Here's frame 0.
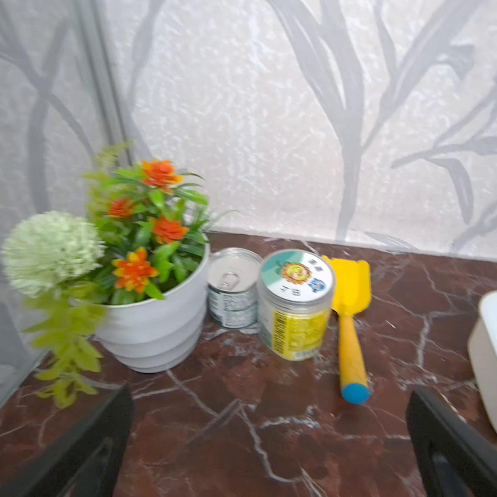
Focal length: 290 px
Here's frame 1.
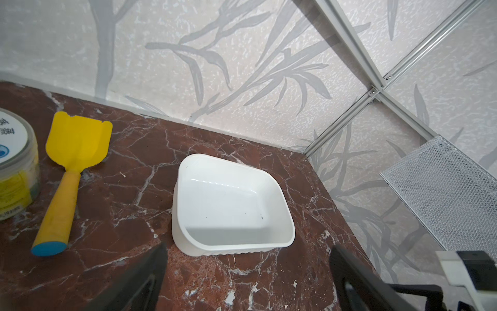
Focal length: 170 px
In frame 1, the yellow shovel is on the left.
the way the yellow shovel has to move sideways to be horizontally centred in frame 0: left.
